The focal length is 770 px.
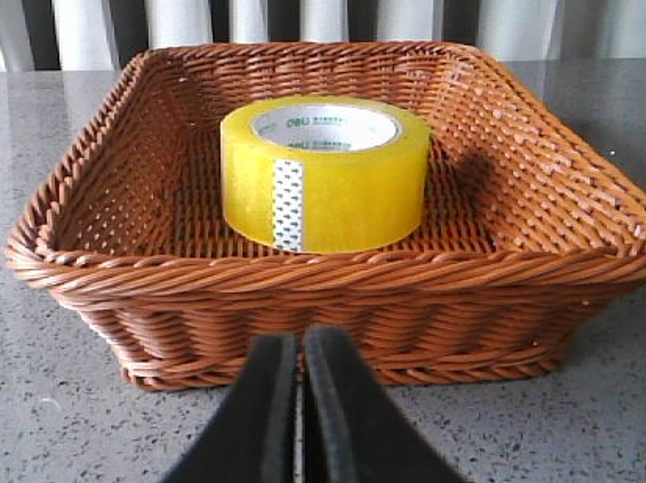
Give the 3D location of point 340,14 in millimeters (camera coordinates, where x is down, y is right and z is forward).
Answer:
(-221, 17, 736)

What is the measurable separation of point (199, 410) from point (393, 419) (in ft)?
0.745

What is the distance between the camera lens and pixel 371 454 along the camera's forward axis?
0.078m

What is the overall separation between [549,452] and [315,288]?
0.105 m

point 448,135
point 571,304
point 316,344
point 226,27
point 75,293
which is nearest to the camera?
point 316,344

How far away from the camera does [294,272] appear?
260 millimetres

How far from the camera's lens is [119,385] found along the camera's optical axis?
31.3 centimetres

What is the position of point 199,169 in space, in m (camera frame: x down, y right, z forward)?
(-0.047, -0.080, 0.493)

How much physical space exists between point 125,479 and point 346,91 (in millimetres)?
356

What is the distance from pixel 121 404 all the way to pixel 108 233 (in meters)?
0.083

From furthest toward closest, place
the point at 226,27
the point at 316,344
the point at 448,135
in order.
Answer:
the point at 226,27 > the point at 448,135 > the point at 316,344

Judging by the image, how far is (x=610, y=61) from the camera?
777 millimetres

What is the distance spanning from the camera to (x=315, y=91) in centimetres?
55.6

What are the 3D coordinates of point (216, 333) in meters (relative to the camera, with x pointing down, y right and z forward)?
(0.034, -0.039, 0.284)

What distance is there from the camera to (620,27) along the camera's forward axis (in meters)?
0.789

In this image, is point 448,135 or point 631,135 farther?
point 631,135

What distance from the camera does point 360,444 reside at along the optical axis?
80 millimetres

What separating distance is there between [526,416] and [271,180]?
159mm

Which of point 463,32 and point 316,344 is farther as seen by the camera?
point 463,32

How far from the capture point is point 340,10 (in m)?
0.734

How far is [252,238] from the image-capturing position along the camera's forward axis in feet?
1.321

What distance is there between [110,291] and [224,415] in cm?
17.8

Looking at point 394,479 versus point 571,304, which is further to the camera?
point 571,304
